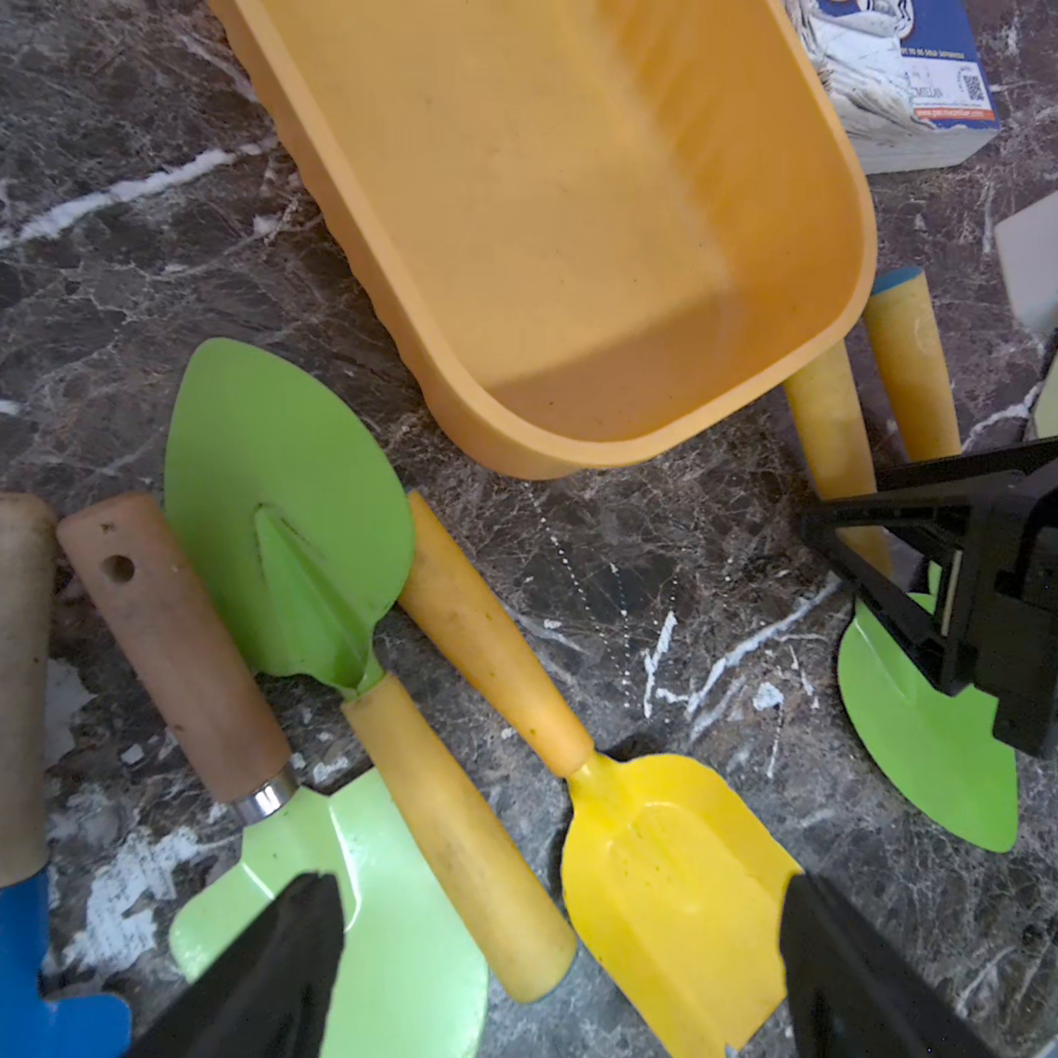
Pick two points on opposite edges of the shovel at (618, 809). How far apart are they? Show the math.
True size: about 18.5 cm
Edges: (417, 545), (772, 1011)
Size in the image = sqrt((772 - 417)^2 + (1011 - 545)^2) = 586 px
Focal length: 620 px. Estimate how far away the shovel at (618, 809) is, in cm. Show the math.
Depth = focal length * true size / size in the image = 620 * 18.5 / 586 = 19.6 cm
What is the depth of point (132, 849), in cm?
17.6
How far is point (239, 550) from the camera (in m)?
0.18
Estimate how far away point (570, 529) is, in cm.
23.1
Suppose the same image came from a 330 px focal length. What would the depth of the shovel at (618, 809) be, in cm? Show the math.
Depth = focal length * true size / size in the image = 330 * 18.5 / 586 = 10.4 cm
